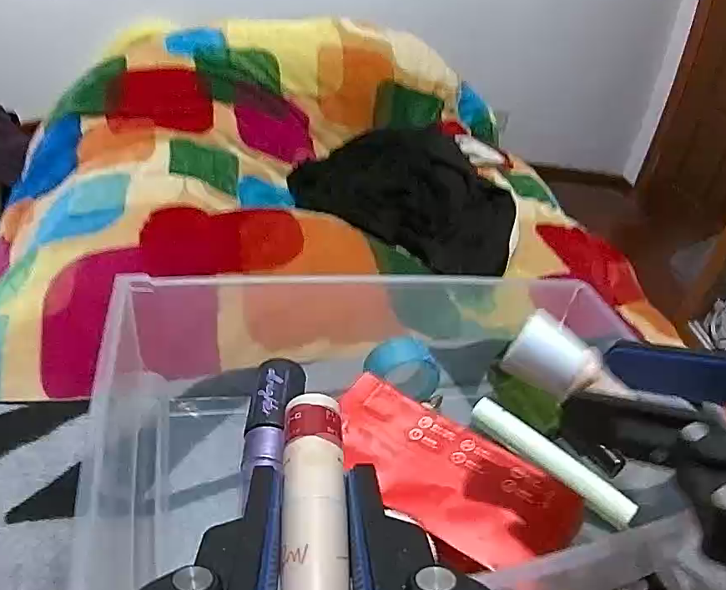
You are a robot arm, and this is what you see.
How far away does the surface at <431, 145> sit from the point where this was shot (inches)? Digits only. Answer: 31.6
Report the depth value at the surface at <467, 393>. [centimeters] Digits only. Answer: 30.0
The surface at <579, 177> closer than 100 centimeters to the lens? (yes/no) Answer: no
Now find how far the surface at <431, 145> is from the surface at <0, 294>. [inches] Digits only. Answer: 25.6
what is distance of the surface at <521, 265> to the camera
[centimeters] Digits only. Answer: 65.3
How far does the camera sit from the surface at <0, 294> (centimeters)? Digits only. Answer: 42.2
